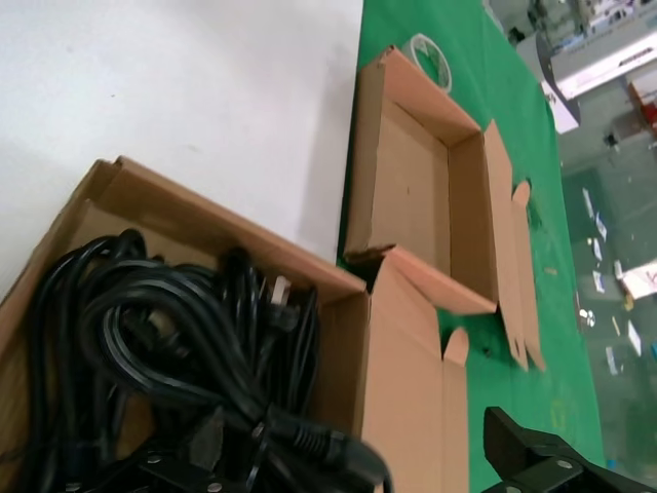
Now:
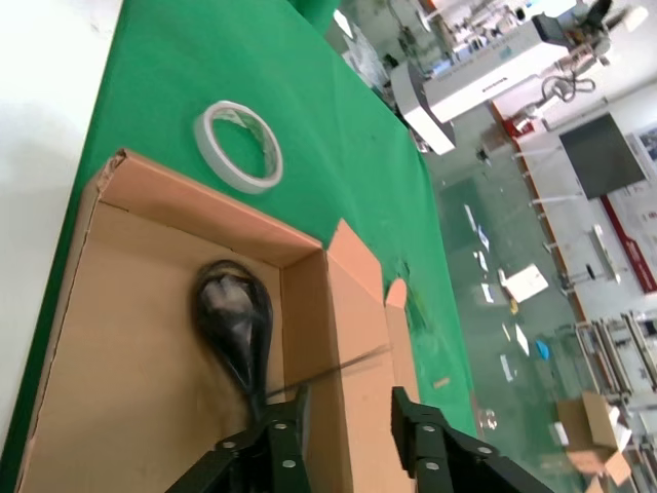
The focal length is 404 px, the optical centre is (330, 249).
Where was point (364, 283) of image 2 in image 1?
[502, 170]
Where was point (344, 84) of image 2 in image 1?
[489, 37]
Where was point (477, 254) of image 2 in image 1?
[592, 240]
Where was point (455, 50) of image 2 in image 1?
[591, 24]
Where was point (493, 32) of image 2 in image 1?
[642, 1]
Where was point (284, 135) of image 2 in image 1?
[450, 65]
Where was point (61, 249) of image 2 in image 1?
[354, 97]
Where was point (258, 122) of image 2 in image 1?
[437, 52]
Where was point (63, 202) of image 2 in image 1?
[353, 75]
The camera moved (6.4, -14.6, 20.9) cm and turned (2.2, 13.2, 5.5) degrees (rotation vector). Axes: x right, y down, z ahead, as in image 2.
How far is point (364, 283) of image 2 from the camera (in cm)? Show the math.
In image 1: (502, 170)
Lens distortion: small
With the camera's turn undone = (502, 170) rotated by (-2.2, -13.2, -5.5) degrees = (393, 180)
Disparity in y = 180 - 283 = -103 px
Pixels from centre = 180 - 249 = -69 px
Depth = (focal length · move down - pixels from centre · move ahead) / disparity = (404 · (-14.6) - (-69) · 20.9) / (-103) = (-5898.4 - (-1442.1)) / (-103) = -4456.3 / (-103) = 43.3 cm
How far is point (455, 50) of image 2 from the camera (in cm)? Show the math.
In image 1: (591, 24)
Lens distortion: small
With the camera's turn undone = (591, 24) rotated by (-2.2, -13.2, -5.5) degrees = (453, 49)
Disparity in x = 453 - 455 = -2 px, too small to triangulate
Depth ≈ 619.9 cm
